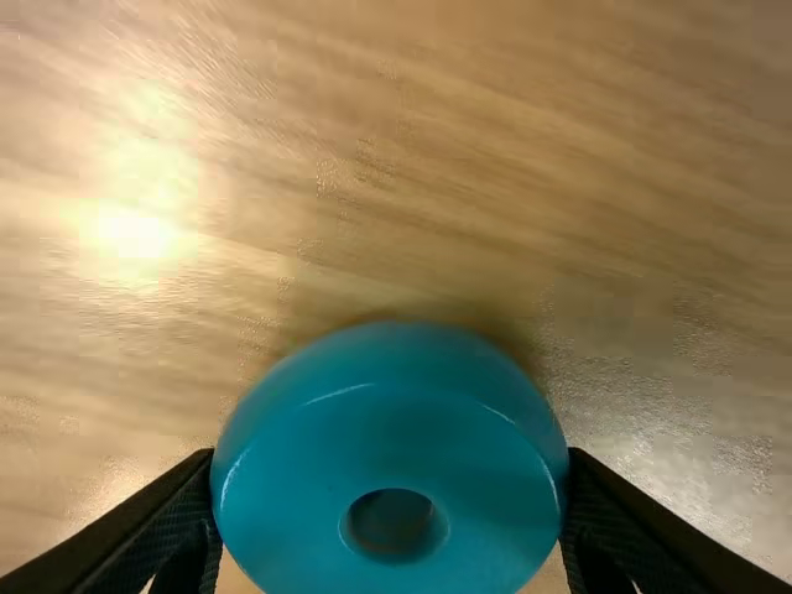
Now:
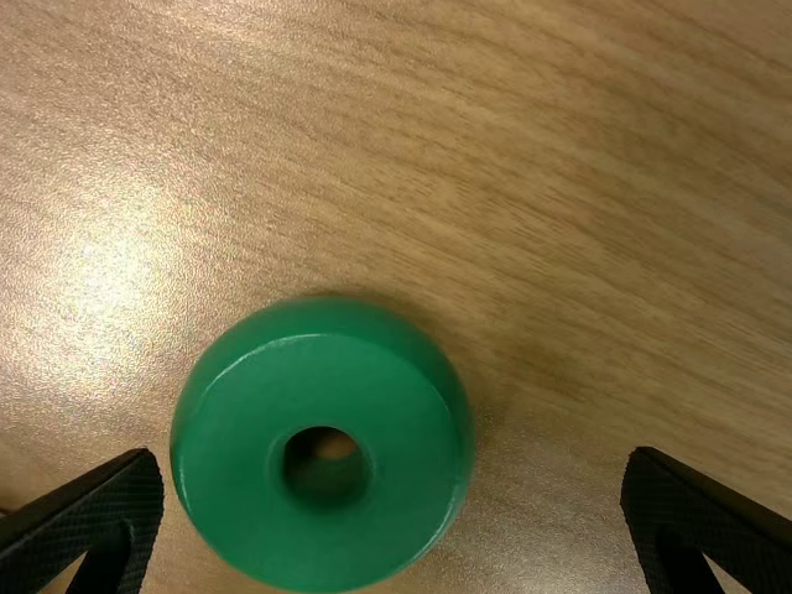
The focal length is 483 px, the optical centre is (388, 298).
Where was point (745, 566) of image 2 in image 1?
on the gripper
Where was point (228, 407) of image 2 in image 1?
moved
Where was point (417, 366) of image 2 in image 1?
moved
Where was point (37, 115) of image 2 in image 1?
out of view
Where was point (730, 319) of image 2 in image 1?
out of view
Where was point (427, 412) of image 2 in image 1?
moved
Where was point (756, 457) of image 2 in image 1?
out of view
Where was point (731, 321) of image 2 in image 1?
out of view
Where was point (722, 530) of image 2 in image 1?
on the gripper
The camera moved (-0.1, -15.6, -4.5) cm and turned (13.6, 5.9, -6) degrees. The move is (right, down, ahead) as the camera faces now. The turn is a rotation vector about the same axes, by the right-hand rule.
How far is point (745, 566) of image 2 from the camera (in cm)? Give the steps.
In image 1: it moves with the camera, so can't triangulate
Depth by eye ≈ 6.2 cm
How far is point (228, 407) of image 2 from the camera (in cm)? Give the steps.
In image 1: it moved, so can't triangulate
Depth by eye ≈ 8.3 cm
